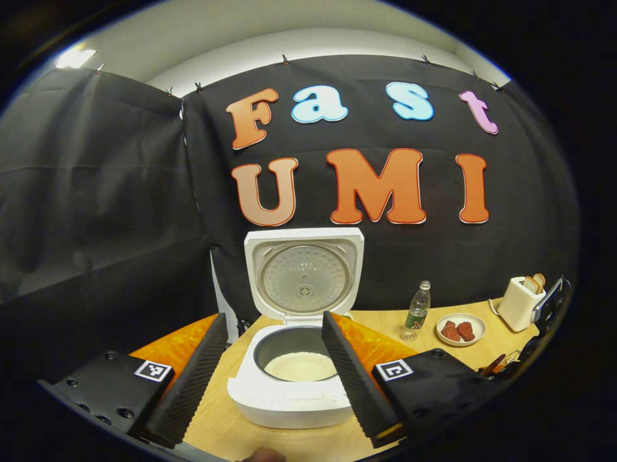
Kindly provide the distance between point (144, 219) and point (257, 174). (in m) Digits only. 0.557
Kindly provide the distance between point (362, 366) and point (357, 178). (in m) Digits only. 0.753
Kindly provide the distance between point (201, 310) and point (337, 109). (in m) Digits only. 1.313
Estimate how far from the lens point (144, 219) is. (in m) Digits only. 0.633
what depth is point (201, 310) at
(in m) Digits only. 0.930
Which is nearer to the camera, would you say: point (337, 109) or point (270, 330)? point (270, 330)
Which one is farther, camera-wise: point (362, 366) or point (357, 178)? point (357, 178)
